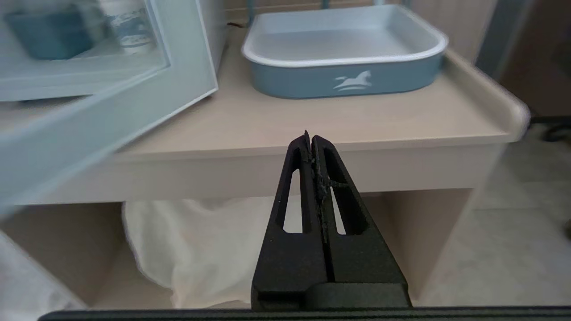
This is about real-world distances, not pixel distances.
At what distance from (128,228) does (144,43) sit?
399mm

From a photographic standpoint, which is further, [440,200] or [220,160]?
[440,200]

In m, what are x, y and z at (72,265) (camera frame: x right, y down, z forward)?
(-0.500, 0.246, 0.667)

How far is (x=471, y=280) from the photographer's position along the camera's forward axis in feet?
3.495

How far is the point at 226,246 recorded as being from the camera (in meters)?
0.655

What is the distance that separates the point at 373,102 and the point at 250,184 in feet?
0.722

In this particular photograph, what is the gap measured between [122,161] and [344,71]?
33.5cm

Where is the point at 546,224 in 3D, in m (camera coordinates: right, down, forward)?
(1.092, 0.271, 1.203)

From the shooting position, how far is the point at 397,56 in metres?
0.421

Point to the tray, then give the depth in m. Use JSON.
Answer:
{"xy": [347, 67], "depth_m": 0.425}

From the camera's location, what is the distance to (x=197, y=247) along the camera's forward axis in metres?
0.667

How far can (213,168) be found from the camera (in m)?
0.392

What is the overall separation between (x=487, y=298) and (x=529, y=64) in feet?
4.789

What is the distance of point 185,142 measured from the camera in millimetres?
389

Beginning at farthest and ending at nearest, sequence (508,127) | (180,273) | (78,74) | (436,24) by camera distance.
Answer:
(436,24)
(180,273)
(78,74)
(508,127)

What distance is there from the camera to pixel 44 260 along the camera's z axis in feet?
1.963

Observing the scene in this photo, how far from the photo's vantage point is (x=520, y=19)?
1.668 m
